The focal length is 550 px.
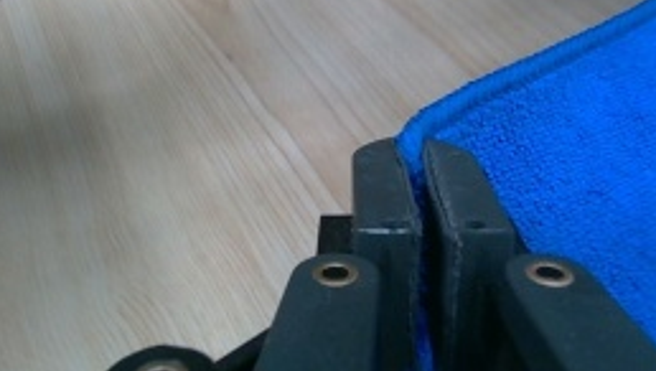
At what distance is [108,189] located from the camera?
18.0 centimetres

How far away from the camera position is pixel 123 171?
0.599ft

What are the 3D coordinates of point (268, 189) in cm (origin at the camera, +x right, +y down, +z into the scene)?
(-1.8, 0.1, 17.4)

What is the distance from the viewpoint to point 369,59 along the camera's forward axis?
0.658 ft

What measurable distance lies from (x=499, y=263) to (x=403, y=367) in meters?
0.020

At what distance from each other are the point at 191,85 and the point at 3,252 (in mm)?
79

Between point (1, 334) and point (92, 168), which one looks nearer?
point (1, 334)

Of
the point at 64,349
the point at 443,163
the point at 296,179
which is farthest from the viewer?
the point at 296,179

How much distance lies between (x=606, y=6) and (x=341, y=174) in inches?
5.01

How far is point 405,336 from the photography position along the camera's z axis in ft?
0.259

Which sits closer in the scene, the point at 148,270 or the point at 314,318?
the point at 314,318

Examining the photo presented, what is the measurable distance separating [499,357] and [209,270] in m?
0.104

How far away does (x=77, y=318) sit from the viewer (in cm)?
15.7

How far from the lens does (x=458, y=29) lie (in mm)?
206

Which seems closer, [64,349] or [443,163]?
[443,163]

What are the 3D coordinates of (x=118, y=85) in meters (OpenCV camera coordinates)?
(-0.076, -0.037, 0.205)

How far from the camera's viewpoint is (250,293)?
15.6 cm

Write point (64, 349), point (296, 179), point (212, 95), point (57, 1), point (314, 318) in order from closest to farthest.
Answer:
point (314, 318), point (64, 349), point (296, 179), point (212, 95), point (57, 1)

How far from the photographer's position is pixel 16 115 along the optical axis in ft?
0.659

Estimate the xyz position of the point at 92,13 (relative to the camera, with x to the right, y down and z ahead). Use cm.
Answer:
(-9.7, -7.1, 22.9)

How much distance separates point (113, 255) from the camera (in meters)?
0.166

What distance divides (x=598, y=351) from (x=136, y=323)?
0.128 metres
